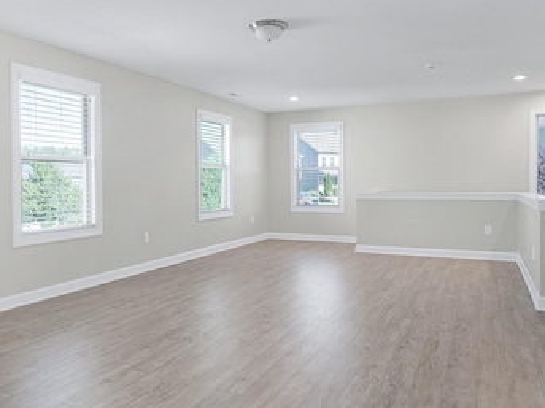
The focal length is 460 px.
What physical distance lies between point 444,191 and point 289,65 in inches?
150

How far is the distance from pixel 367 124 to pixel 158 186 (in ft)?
13.1

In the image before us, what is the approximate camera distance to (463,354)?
121 inches

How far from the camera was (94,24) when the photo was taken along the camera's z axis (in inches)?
154

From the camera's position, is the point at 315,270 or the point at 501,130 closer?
the point at 315,270

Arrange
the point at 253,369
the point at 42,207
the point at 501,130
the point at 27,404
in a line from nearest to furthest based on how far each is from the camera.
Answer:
the point at 27,404 < the point at 253,369 < the point at 42,207 < the point at 501,130

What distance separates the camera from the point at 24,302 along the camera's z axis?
432cm

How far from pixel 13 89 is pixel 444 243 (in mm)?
5802

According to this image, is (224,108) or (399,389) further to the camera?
(224,108)

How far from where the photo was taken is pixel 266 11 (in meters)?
3.66

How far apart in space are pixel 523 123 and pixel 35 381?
7.28 meters

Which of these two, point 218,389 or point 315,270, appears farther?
point 315,270

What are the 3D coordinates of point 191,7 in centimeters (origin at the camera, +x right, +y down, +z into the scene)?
(-63, -153, 354)

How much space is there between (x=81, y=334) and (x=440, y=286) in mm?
3558

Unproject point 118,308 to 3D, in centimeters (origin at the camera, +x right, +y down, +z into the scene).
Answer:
(-138, 93, 417)

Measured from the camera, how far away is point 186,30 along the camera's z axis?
410 centimetres

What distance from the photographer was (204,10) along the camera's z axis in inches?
142

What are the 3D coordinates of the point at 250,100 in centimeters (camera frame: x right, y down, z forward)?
(-37, -173, 768)

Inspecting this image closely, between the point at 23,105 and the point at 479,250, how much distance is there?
6007 mm

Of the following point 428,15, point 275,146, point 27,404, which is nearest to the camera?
point 27,404

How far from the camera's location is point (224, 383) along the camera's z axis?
2646 mm

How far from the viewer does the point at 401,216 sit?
23.3ft

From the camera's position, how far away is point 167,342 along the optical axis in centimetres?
331
